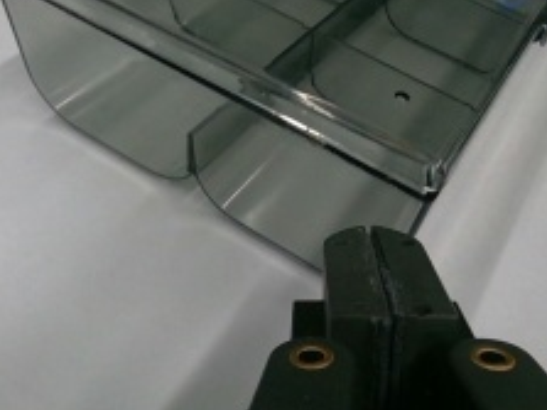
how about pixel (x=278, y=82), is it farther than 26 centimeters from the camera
No.

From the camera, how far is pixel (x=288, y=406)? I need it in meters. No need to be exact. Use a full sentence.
The distance from the camera to pixel (x=288, y=406) is 0.06 meters.

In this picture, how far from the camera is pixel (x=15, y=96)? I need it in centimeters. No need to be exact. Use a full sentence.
Looking through the camera, pixel (x=15, y=96) is about 18 centimeters away.

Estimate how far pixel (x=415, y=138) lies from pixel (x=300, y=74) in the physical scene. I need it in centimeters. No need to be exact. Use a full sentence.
Taking depth into account, pixel (x=300, y=74) and pixel (x=415, y=138) are 5 centimeters apart.

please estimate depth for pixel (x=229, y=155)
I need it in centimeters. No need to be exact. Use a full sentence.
From the viewpoint of this photo, pixel (x=229, y=155) is 13 centimeters away.

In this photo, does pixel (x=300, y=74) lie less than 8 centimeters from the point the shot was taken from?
No.

